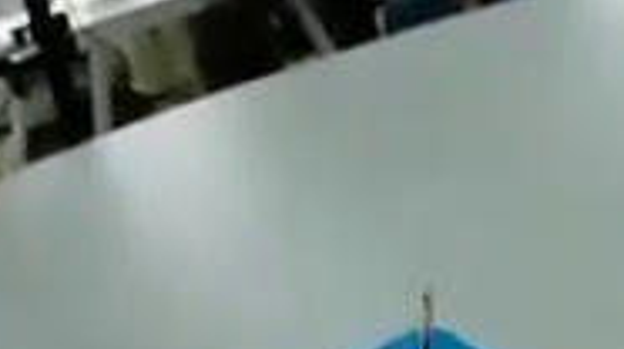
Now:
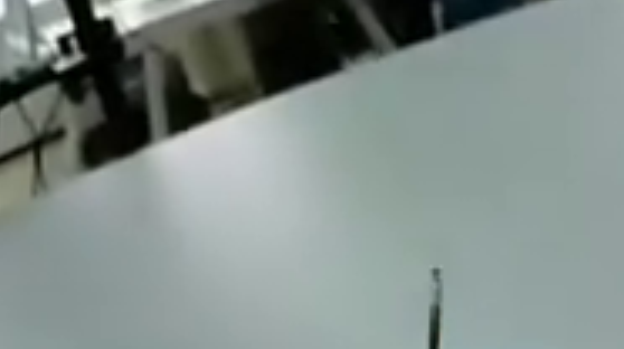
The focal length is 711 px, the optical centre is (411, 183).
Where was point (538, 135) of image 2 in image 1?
[468, 130]
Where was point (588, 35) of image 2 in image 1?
[532, 41]
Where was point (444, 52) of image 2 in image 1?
[384, 53]
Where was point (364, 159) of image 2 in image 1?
[304, 149]
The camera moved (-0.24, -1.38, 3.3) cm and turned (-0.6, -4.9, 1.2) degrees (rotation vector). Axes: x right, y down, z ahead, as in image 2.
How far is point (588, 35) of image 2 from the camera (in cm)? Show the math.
In image 1: (532, 41)
Lens distortion: too large to triangulate
Depth ≈ 68.9 cm
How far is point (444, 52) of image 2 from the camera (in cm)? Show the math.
In image 1: (384, 53)
Lens distortion: small
Corrected for the turn = (384, 53) rotated by (0.6, 4.9, -1.2) degrees = (442, 45)
Parallax in y = 45 - 52 = -7 px, too small to triangulate
Depth ≈ 74.8 cm
